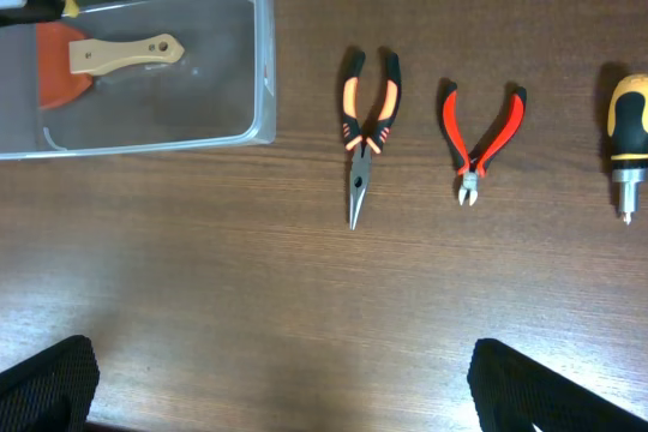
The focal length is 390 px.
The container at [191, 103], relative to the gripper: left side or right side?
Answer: Left.
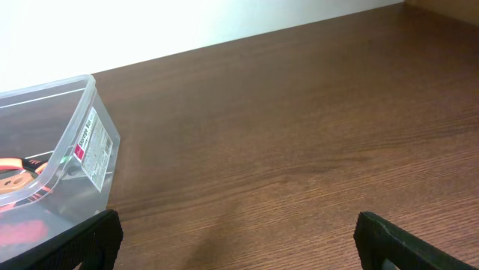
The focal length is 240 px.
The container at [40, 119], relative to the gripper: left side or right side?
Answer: Left.
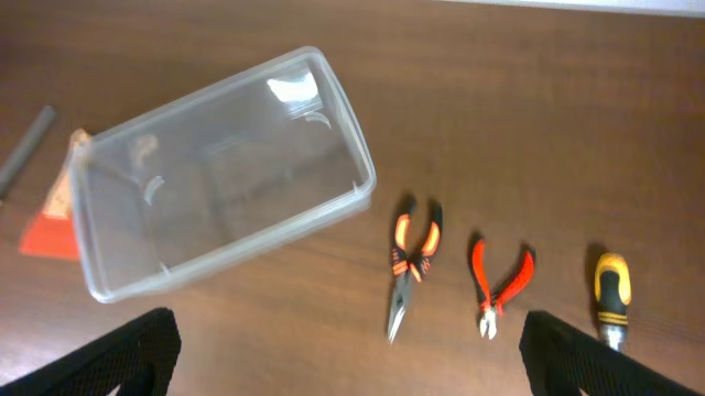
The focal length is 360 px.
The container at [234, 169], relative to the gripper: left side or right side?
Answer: Left.
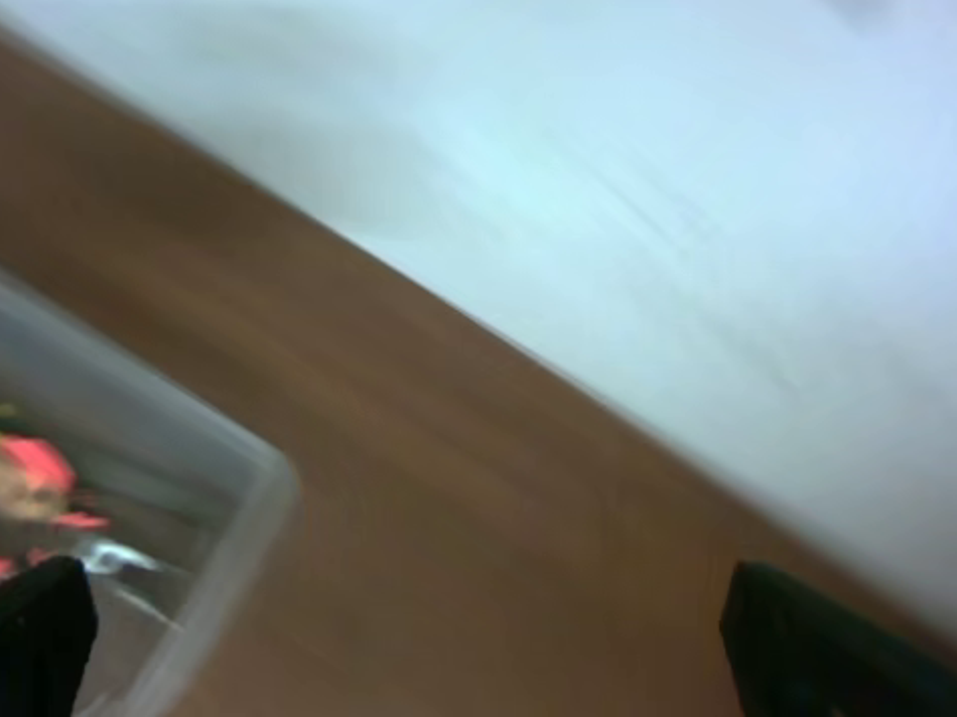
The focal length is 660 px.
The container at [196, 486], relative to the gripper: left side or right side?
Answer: Left.
